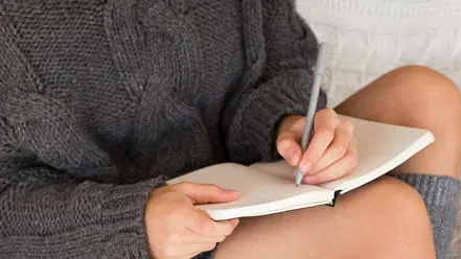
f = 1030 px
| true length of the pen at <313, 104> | 141 mm. |
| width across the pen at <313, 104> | 7 mm. |
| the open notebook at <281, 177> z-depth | 1066 mm. |
